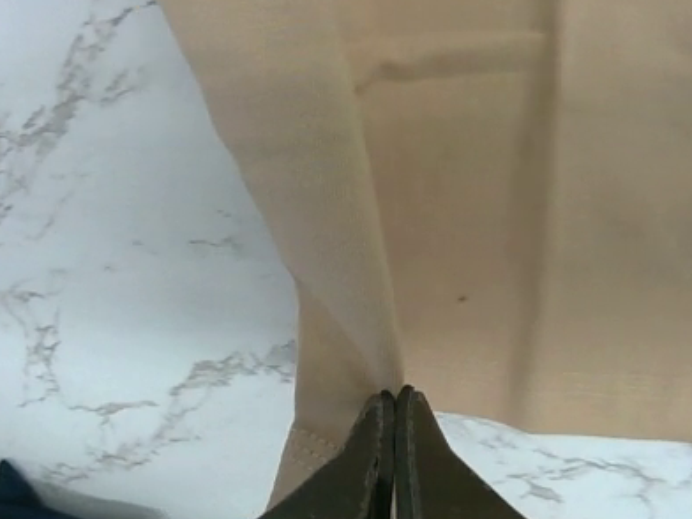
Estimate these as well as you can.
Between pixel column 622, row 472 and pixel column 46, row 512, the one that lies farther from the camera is pixel column 46, row 512.
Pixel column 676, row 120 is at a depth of seven inches.
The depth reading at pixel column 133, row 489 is eleven inches.
